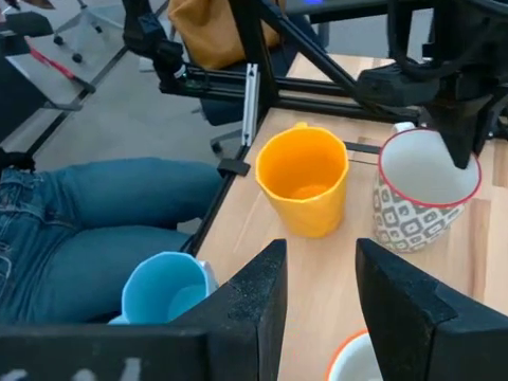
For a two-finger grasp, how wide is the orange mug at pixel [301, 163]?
about 8.4 cm
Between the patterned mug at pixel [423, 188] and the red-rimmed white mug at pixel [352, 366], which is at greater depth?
the patterned mug
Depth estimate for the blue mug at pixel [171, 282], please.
about 39.6 cm
